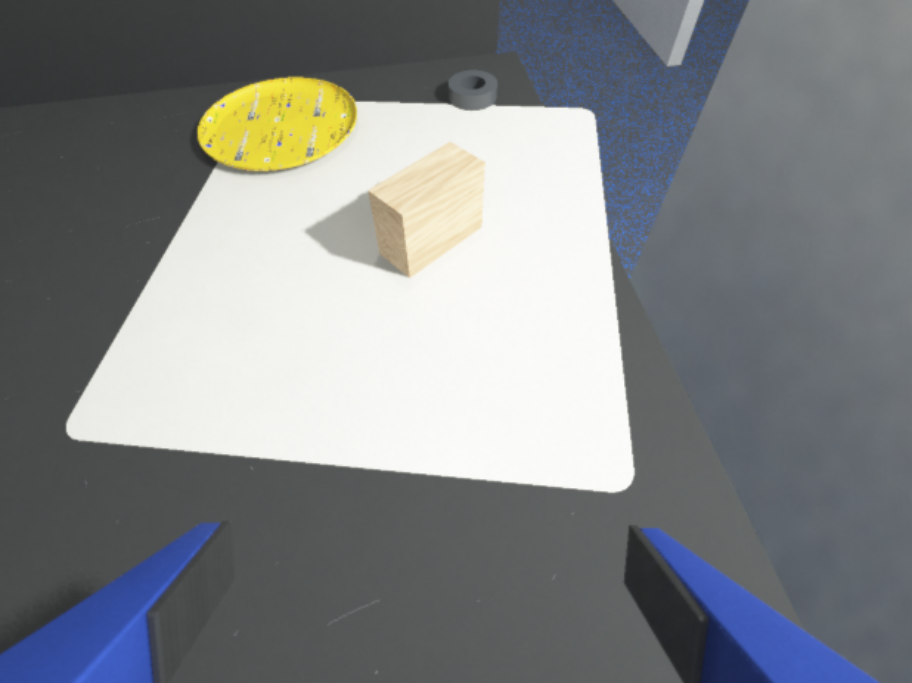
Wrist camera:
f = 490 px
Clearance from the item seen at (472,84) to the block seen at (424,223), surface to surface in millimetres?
180
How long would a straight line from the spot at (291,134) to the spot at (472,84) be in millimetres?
239
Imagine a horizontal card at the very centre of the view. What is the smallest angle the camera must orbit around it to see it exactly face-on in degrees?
35
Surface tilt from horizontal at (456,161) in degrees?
0
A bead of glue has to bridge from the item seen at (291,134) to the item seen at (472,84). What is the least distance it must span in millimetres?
117
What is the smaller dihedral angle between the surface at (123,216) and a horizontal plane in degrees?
0
